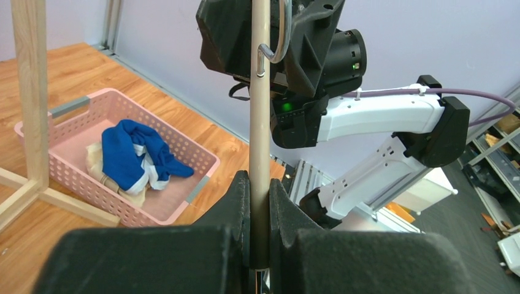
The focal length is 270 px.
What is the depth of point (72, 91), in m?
0.620
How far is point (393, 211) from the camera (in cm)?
180.8
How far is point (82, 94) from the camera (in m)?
0.633
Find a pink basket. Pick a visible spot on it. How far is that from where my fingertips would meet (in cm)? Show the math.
Where the fingertips would meet: pixel (263, 182), depth ≈ 14.9 cm
Pink basket: pixel (76, 133), depth ≈ 54.2 cm
Ahead = object depth − fingertip depth = 54.2 − 14.9 = 39.3 cm
Right of the fingertips ≈ -38.8 cm
Down from the fingertips ≈ -5.3 cm
Total distance = √(ahead² + right² + down²) = √(39.3² + (-38.8)² + (-5.3)²) = 55.5 cm
